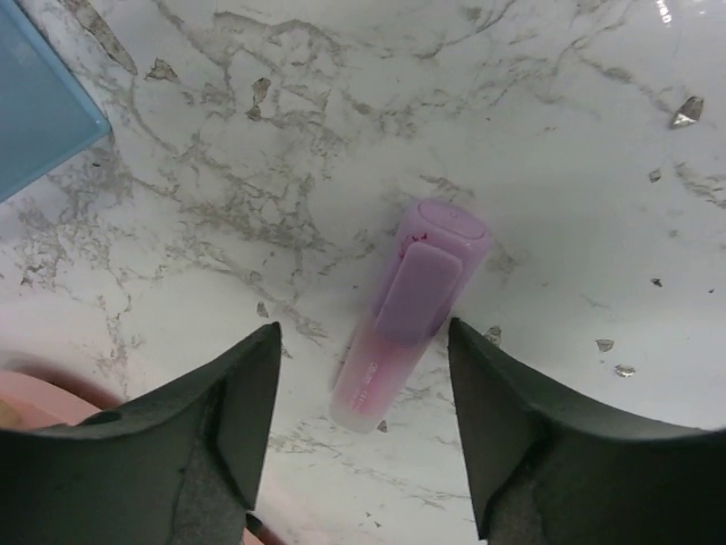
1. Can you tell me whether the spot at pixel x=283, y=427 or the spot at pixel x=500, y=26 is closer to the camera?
the spot at pixel x=500, y=26
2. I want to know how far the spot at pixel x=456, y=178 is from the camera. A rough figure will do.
about 11 cm
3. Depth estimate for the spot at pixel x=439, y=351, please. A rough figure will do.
about 16 cm
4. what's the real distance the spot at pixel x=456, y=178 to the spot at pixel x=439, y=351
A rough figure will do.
about 7 cm
